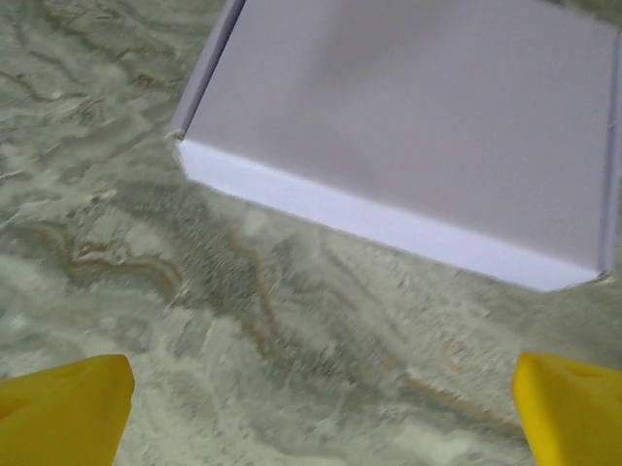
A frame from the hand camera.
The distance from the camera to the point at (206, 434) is 167 mm.
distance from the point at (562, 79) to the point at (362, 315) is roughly 156 mm
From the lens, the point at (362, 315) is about 188 mm away.
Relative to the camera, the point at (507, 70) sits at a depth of 187 mm.
